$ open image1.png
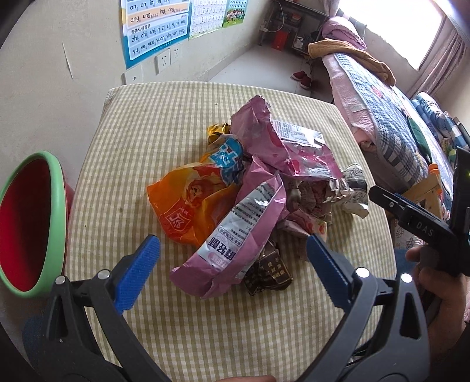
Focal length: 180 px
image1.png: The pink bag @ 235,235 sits 140mm from the camera.
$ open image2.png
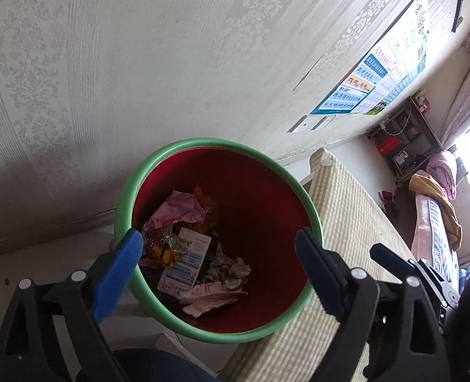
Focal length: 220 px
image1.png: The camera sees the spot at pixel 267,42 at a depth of 1744mm.
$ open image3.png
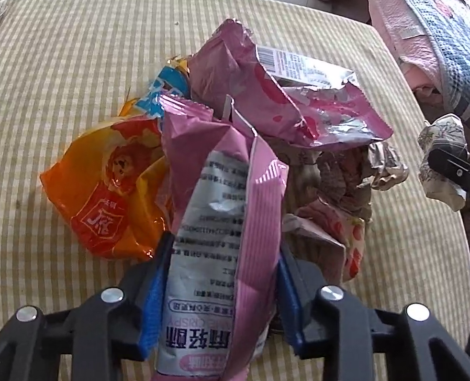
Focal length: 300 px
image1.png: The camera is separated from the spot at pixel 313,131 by 247mm.
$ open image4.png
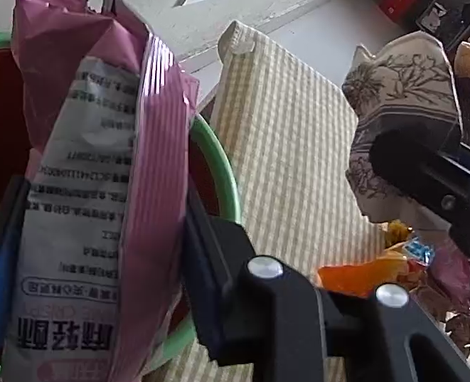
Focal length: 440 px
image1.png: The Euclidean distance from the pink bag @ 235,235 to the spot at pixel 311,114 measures 342mm.
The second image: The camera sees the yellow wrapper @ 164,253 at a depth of 292mm.
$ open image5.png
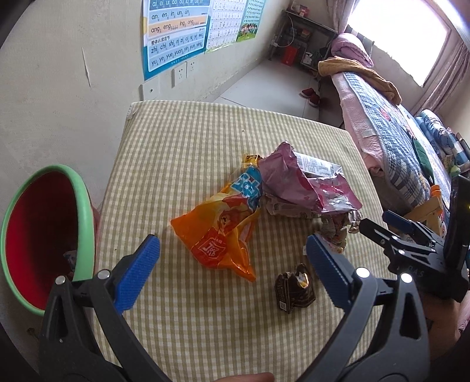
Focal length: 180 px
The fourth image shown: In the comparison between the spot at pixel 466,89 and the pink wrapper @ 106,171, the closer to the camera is the pink wrapper @ 106,171.
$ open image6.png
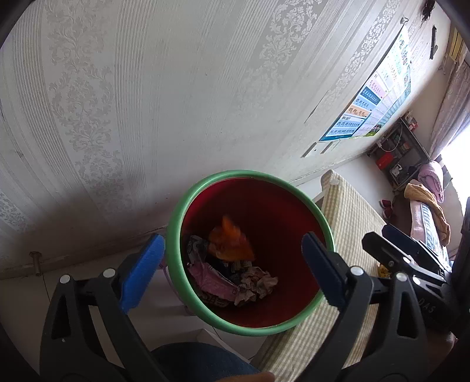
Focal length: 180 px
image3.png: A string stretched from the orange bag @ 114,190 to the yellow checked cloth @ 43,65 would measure 173mm.
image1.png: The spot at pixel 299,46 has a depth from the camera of 1662mm.
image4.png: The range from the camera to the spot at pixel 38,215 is 92mm.
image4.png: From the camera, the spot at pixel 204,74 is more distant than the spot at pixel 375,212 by 950mm.
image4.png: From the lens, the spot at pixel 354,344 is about 83mm away.
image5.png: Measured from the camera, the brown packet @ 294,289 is 167mm away.
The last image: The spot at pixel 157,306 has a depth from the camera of 473mm.
